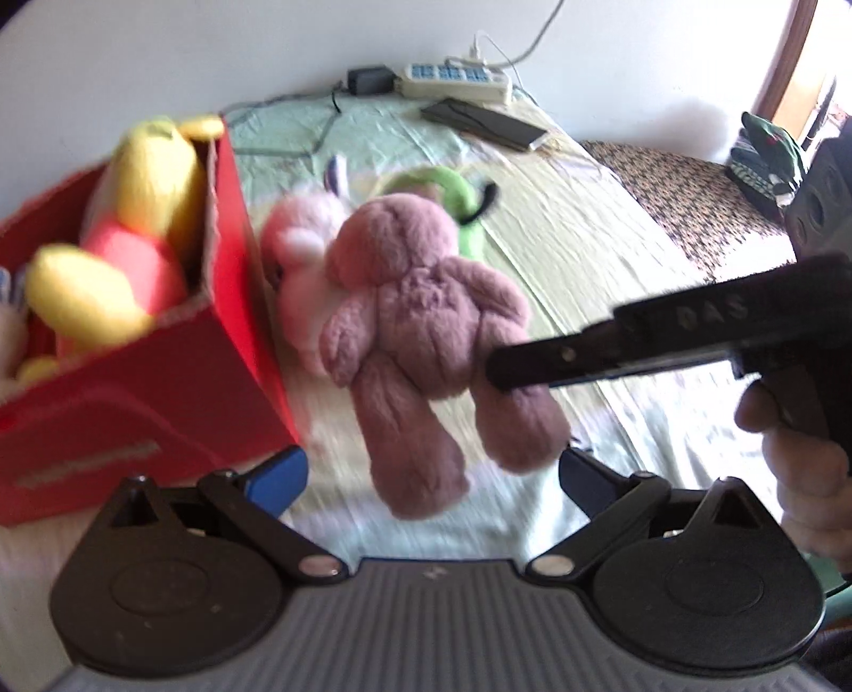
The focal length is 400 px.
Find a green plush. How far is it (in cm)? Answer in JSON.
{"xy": [439, 183], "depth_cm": 24.2}
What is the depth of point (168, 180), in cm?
12.8
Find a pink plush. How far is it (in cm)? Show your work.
Location: (418, 325)
Edges: (337, 384), (527, 305)
Size in the image = √((527 - 337)² + (384 - 305)²) = 206 px
Real size ≈ 8.5 cm
Depth = focal length · real size / size in the image = 400 · 8.5 / 206 = 16.5 cm
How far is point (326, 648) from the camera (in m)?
0.04
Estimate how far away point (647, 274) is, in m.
0.32
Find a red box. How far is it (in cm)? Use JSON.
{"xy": [190, 400], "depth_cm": 14.2}
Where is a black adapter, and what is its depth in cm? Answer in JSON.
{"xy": [362, 80], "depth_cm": 47.5}
